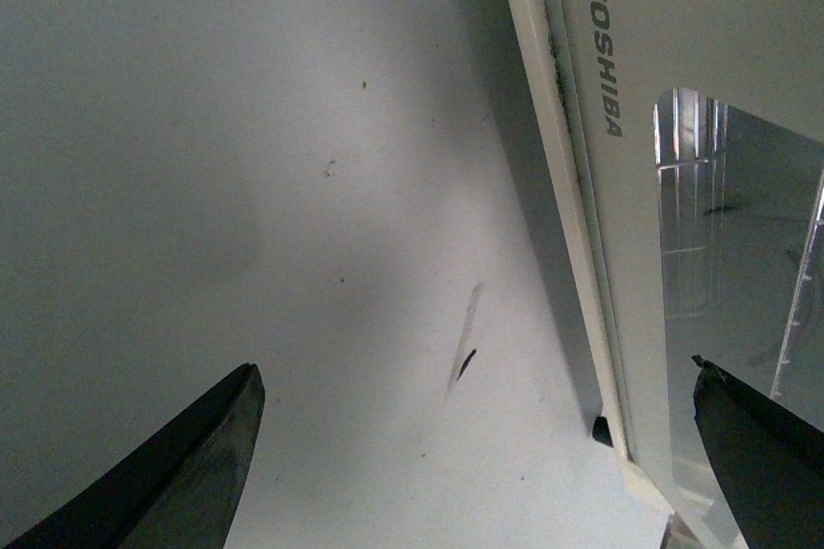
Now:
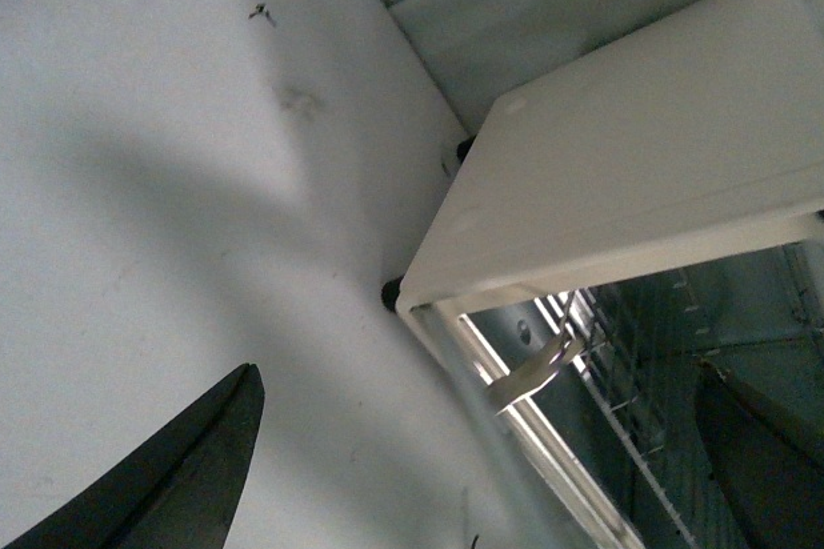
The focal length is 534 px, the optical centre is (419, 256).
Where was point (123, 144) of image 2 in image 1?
out of view
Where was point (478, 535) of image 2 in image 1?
[474, 350]
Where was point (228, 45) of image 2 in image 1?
out of view
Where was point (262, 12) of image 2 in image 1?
out of view
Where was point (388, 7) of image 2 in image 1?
out of view
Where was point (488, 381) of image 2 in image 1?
moved
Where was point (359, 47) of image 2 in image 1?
out of view
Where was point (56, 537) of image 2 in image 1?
on the gripper
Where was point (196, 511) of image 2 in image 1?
on the gripper
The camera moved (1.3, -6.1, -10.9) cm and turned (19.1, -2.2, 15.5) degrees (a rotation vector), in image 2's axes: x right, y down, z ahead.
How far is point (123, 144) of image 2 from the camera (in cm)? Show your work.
Match in image 1: out of view, so can't triangulate
Depth ≈ 19.2 cm
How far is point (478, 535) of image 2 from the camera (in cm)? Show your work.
Match in image 1: (474, 350)
Lens distortion: small
Without the rotation = (474, 350) rotated by (-19.1, 2.2, -15.5) degrees = (555, 527)
Shift in x = 555 - 478 = 77 px
Pixels from centre = 555 - 419 = 136 px
Depth = (focal length × move right - pixels from centre × move ahead) / shift = (534 × 1.3 - 136 × (-10.9)) / 77 = (694.2 - (-1482.4)) / 77 = 2176.6 / 77 = 28.3 cm
